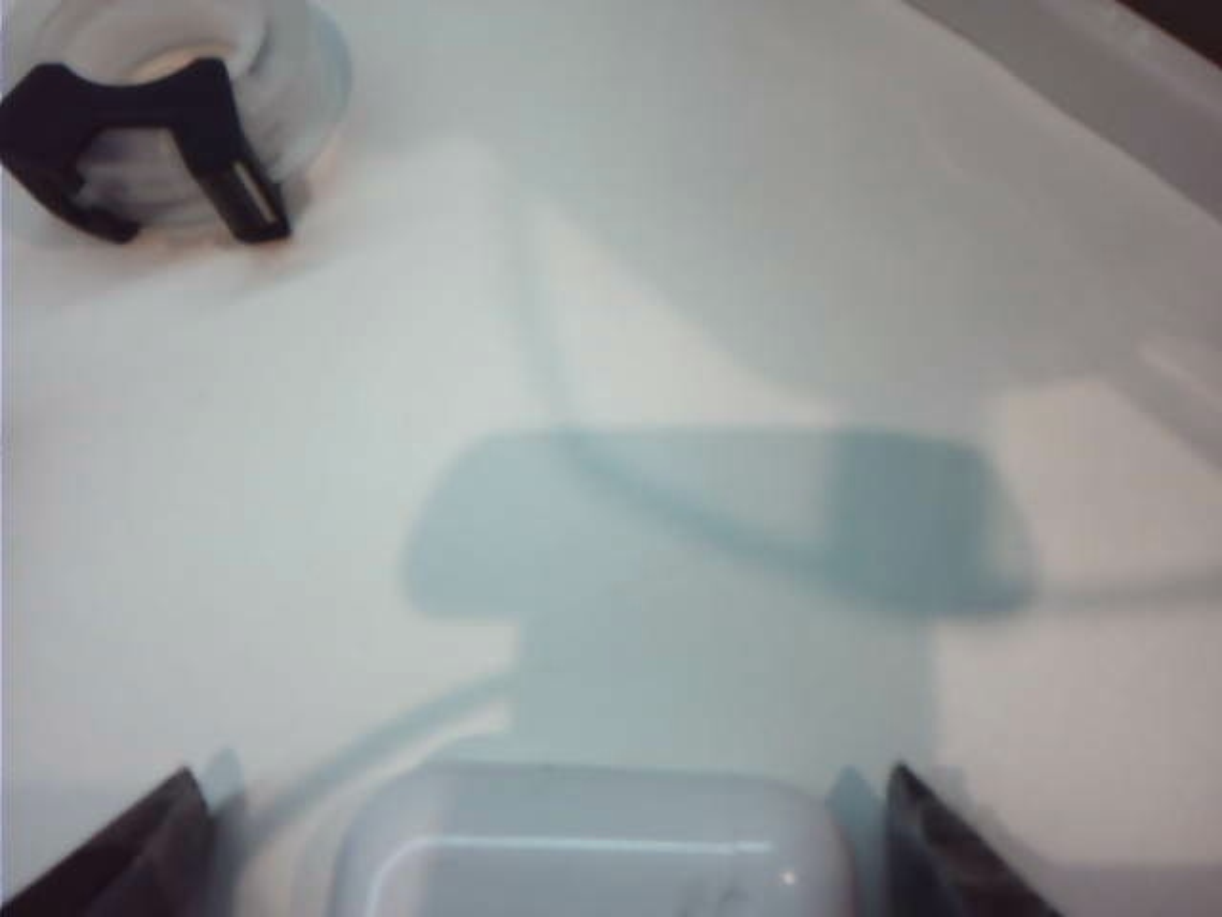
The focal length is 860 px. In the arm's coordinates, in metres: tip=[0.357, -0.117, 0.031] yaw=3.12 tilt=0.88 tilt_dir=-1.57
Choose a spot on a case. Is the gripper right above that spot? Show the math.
Case: at (594, 841)
Spot straight below the gripper: (542, 808)
Error right in the image ≈ 0.006 m
Error up in the image ≈ -0.003 m
Image right, in the arm's axes = (cos(yaw), sin(yaw)) = (cos(3.12), sin(3.12)) = (-1.000, 0.022)
Image up, in the arm's axes = (-sin(yaw), cos(yaw)) = (-0.022, -1.000)
Move = error right × image right + error up × image up = 0.006 × (-1.000, 0.022) + (-0.003) × (-0.022, -1.000) = (-0.006, 0.003) m
Goal = tip + move = (0.357, -0.117) + (-0.006, 0.003) = (0.351, -0.114) m
Length of the move = √((-0.006)² + 0.003²) = 0.007 m
Lined up (within 0.02 m)? 0.007 < 0.02, so yes
